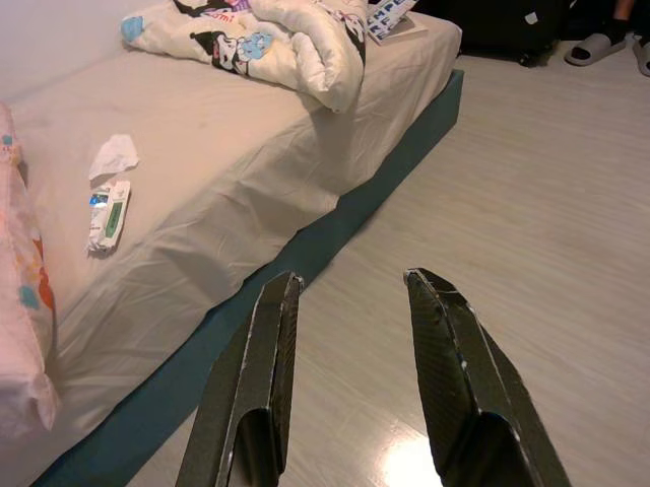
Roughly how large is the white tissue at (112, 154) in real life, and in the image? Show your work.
True span ≈ 7.4 cm
Edge pixels: (93, 161), (135, 147)
Apparent span = √((135 − 93)² + (161 − 147)²) = 44 px
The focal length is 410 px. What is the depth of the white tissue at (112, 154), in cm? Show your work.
Depth = focal length × true span ÷ apparent span = 410 × 7.4 ÷ 44 = 69.0 cm
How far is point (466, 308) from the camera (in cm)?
8.6
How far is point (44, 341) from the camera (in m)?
0.53
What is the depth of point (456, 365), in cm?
7.6
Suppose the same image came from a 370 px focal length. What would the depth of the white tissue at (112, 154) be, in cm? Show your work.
Depth = focal length × true span ÷ apparent span = 370 × 7.4 ÷ 44 = 62.2 cm
